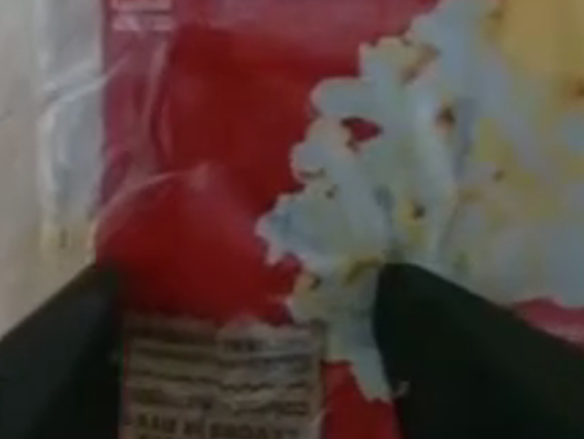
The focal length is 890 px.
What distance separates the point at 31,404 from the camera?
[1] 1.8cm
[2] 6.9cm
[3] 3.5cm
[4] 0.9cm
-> 2
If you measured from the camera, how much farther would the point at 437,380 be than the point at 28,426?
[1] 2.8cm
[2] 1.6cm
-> 1
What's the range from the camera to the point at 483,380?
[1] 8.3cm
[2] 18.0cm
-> 1
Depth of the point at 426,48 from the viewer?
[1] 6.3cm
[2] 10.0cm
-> 2
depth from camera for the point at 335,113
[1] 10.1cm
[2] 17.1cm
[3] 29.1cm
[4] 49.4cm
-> 1
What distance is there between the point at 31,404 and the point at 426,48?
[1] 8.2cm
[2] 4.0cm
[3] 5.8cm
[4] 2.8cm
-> 3
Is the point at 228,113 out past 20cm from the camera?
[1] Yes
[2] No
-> 2
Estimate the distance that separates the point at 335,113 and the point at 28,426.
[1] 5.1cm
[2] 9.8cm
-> 1
